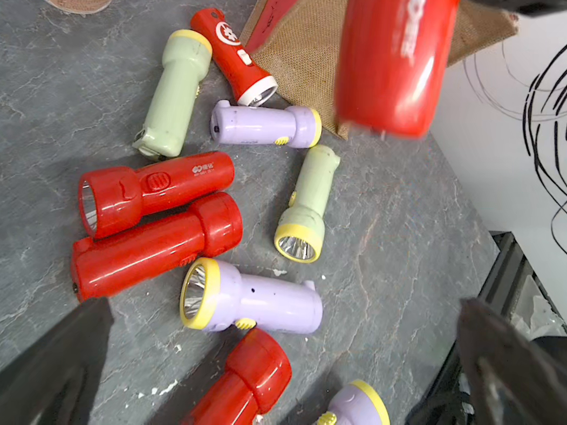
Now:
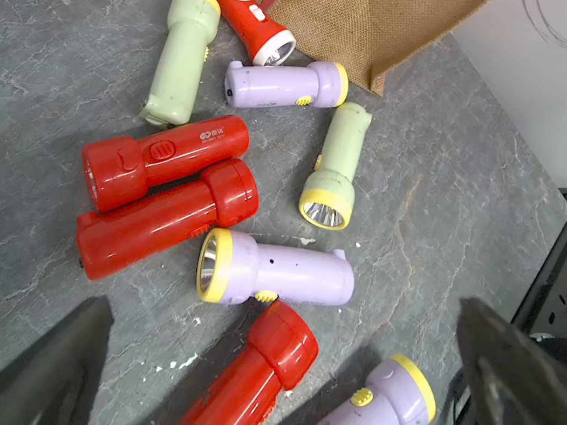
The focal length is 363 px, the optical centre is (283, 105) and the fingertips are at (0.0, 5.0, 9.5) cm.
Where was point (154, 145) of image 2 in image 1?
[151, 176]
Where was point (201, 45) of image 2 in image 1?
[194, 83]
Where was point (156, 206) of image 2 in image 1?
[148, 234]
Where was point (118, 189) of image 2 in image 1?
[115, 217]
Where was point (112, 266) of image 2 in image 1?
[104, 292]
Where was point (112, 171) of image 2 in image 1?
[112, 199]
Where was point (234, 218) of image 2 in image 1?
[220, 248]
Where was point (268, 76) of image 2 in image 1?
[253, 117]
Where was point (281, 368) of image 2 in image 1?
[259, 392]
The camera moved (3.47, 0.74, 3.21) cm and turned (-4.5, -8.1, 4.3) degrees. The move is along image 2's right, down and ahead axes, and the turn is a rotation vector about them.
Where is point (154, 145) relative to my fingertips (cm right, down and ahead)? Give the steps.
In image 1: (151, 176)
Lens distortion: small
Corrected for the turn = (151, 176) rotated by (4.5, 8.1, -4.3) degrees = (212, 152)
Parallax in x = 212 - 154 = 58 px
Pixels from centre = 212 - 283 = -71 px
Depth = (focal length * move right - pixels from centre * move ahead) / parallax = (363 * 3.47 - (-71) * 3.21) / 58 = (1259.61 - (-227.91)) / 58 = 1487.52 / 58 = 25.6 cm
Right of the camera = (x - centre x) * depth / focal length = (154 - 283) * 25.6 / 363 = -9.1 cm
Down from the camera = (y - centre y) * depth / focal length = (145 - 105) * 25.6 / 363 = 2.8 cm
Offset = (right, down, depth) - fingertips = (-9.1, 2.8, 25.6) - (0.0, 5.0, 9.5) = (-9.1, -2.2, 16.1) cm
Between the fingers? no
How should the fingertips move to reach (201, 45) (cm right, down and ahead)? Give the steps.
In image 1: (194, 83)
Lens distortion: small
Corrected for the turn = (194, 83) rotated by (4.5, 8.1, -4.3) degrees = (244, 60)
Parallax in x = 244 - 201 = 43 px
Pixels from centre = 244 - 283 = -39 px
Depth = (focal length * move right - pixels from centre * move ahead) / parallax = (363 * 3.47 - (-39) * 3.21) / 43 = (1259.61 - (-125.19)) / 43 = 1384.8 / 43 = 32.2 cm
Right of the camera: about -7.3 cm
Down from the camera: about -5.0 cm
Offset = (right, down, depth) - fingertips = (-7.3, -5.0, 32.2) - (0.0, 5.0, 9.5) = (-7.3, -10.0, 22.7) cm
Between the fingers? no
